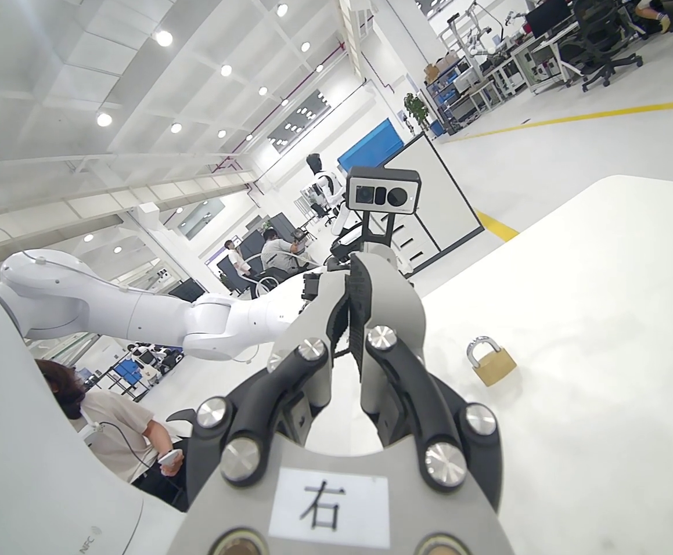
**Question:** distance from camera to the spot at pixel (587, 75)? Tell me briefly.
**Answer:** Somewhere near 285 cm.

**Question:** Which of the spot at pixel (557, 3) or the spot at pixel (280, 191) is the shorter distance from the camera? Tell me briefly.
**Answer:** The spot at pixel (557, 3) is in front.

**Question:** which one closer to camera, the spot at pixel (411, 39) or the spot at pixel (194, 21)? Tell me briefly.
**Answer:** The spot at pixel (194, 21), I think.

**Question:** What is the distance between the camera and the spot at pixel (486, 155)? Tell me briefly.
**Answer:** About 353 cm from the camera.

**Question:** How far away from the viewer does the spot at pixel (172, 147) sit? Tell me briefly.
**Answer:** About 471 cm from the camera.

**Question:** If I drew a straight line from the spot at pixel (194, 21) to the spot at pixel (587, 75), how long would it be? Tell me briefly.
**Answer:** Estimated: 455 cm.

